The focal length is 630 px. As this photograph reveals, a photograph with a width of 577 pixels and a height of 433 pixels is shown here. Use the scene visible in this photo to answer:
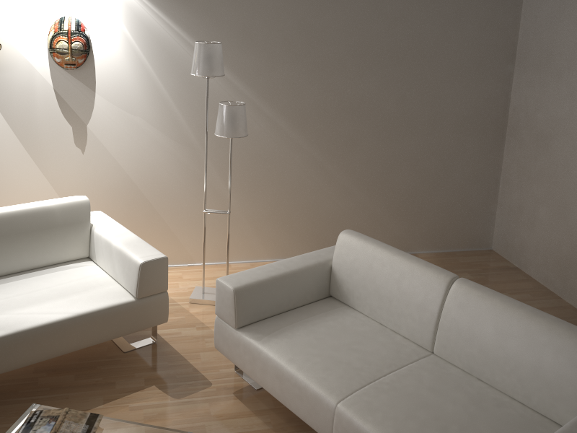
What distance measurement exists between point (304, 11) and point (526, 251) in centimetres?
245

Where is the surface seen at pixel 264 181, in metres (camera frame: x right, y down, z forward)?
(-0.18, -0.26, 4.62)

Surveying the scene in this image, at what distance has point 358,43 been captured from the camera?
14.6 ft

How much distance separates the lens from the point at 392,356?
2925 millimetres

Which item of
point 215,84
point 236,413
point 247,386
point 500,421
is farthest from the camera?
point 215,84

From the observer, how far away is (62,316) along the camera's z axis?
10.3 feet

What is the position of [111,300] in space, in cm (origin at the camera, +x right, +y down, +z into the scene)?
(-91, 43, 331)

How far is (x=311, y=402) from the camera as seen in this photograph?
2730mm

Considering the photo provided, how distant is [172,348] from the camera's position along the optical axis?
143 inches

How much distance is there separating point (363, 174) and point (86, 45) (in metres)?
2.20

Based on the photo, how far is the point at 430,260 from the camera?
16.5 ft

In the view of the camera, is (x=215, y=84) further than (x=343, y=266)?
Yes

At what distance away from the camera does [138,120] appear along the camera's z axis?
167 inches

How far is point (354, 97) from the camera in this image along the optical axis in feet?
15.0

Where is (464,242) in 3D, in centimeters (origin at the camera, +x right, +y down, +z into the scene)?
(143, 20, 523)

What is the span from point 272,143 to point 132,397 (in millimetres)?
2044

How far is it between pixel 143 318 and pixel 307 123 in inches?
74.7

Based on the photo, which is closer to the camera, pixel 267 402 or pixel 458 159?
pixel 267 402

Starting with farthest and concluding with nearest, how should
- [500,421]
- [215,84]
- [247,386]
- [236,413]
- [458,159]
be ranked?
[458,159] > [215,84] > [247,386] > [236,413] > [500,421]

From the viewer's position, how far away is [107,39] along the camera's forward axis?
13.2 ft

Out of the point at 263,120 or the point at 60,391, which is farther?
the point at 263,120

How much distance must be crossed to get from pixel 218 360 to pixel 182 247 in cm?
128

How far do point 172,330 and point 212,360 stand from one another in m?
0.40
